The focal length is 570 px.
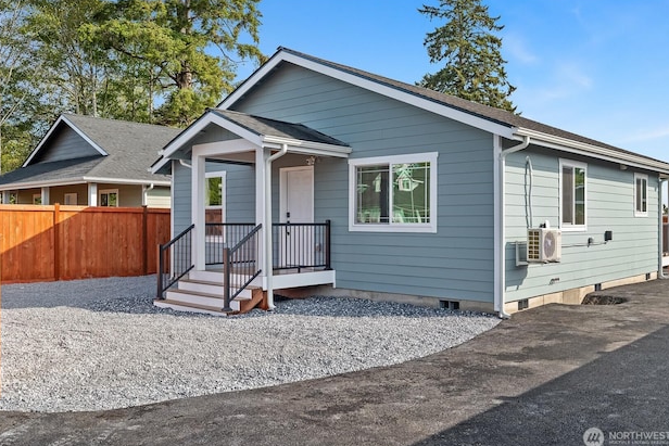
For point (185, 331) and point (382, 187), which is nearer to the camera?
point (185, 331)

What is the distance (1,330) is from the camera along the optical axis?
7.20 meters

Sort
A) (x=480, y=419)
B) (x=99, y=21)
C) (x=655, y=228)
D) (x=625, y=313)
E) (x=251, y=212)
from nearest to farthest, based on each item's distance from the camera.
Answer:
1. (x=480, y=419)
2. (x=625, y=313)
3. (x=251, y=212)
4. (x=655, y=228)
5. (x=99, y=21)

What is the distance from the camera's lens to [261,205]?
9.13 metres

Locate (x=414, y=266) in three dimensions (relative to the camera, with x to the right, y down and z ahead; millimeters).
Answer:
(1292, 703, 9186)

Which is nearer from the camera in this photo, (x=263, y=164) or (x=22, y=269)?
(x=263, y=164)

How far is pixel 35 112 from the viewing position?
28.7 m

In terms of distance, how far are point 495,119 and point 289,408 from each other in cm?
535

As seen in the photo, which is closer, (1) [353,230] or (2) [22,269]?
(1) [353,230]

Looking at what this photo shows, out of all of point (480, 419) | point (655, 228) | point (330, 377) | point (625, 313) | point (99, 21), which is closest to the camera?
point (480, 419)

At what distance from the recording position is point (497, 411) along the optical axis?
14.2 ft

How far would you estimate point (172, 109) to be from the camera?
87.5ft

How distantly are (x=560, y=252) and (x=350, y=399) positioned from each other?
6111 millimetres

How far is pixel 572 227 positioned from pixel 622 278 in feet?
10.3

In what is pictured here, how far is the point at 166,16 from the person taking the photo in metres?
26.2

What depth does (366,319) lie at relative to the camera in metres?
8.23

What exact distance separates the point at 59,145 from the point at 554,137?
695 inches

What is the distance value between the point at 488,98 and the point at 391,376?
2997 centimetres

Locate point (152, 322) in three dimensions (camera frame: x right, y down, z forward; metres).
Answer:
(-2.60, 1.43, 8.11)

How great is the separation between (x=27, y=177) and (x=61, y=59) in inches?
460

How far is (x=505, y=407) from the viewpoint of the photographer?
443 cm

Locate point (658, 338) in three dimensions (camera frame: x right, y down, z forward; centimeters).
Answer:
(402, 143, 703)

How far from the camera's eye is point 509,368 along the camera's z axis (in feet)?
18.6
